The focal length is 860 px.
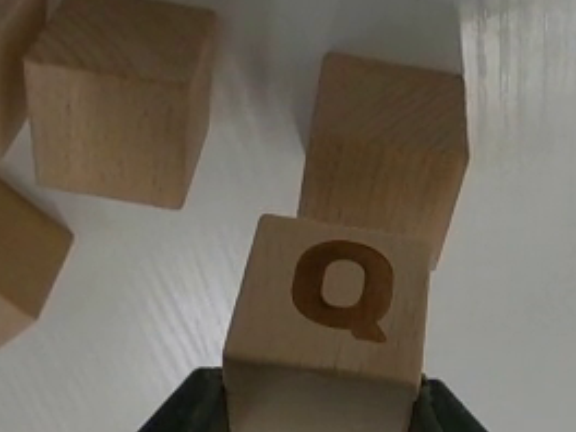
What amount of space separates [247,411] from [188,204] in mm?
82

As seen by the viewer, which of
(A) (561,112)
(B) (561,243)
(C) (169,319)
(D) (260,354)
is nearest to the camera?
(D) (260,354)

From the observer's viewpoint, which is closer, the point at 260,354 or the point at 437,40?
the point at 260,354

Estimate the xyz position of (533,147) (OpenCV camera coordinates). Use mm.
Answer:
(54, -15, 187)

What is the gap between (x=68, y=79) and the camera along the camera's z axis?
0.16m

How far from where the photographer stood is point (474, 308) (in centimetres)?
22.0

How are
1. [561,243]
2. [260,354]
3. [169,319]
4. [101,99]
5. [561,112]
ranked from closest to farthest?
[260,354]
[101,99]
[561,112]
[561,243]
[169,319]

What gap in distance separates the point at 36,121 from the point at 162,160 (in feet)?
0.08

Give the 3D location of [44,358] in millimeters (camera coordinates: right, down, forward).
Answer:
(-72, 42, 255)

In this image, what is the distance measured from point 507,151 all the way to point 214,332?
0.10 m

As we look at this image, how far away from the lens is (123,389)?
0.26 metres

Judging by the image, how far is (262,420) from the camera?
139 mm

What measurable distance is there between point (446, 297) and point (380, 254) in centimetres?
8.2

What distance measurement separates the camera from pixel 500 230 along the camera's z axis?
0.20 meters

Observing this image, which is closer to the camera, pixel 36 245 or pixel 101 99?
pixel 101 99

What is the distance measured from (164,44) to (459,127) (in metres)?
0.06

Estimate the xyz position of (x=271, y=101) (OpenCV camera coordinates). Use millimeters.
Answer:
(-3, -25, 189)

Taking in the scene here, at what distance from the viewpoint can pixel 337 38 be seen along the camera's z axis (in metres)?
0.18

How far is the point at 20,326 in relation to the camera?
202 millimetres

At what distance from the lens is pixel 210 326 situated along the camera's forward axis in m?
0.24

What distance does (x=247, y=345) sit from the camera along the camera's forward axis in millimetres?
131

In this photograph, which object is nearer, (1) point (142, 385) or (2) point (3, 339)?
(2) point (3, 339)

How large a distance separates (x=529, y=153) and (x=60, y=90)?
0.325ft
